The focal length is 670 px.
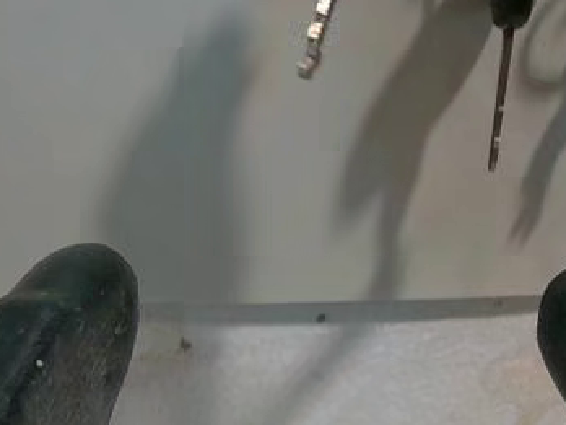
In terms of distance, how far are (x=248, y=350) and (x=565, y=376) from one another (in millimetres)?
164

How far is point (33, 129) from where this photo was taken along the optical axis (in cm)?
19.0

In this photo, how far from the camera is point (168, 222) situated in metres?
0.215

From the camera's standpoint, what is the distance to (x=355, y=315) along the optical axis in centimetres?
25.8

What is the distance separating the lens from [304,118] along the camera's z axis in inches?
8.58

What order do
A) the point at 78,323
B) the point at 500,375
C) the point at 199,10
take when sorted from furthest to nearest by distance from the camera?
the point at 500,375 > the point at 199,10 > the point at 78,323

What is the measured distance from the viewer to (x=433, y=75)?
8.98 inches

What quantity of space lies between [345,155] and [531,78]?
0.252 feet

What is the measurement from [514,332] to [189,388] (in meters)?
0.147

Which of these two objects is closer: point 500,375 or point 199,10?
point 199,10

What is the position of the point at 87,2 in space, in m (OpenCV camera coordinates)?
(-0.053, -0.057, 0.183)

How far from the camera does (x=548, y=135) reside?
25.5 cm

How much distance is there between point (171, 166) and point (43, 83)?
0.045 metres

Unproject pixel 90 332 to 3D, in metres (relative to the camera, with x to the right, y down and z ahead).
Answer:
(-0.023, 0.015, 0.080)

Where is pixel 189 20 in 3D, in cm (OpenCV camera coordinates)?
(-2.7, -5.6, 19.4)

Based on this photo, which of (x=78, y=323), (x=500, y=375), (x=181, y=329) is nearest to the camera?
(x=78, y=323)

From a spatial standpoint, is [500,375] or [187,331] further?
[500,375]

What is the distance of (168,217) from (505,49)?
12.8 cm

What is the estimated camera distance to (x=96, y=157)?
199mm

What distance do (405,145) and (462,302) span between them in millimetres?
79

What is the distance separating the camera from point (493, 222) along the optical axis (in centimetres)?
26.2

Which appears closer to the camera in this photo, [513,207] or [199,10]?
[199,10]

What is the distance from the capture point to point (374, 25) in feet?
0.703
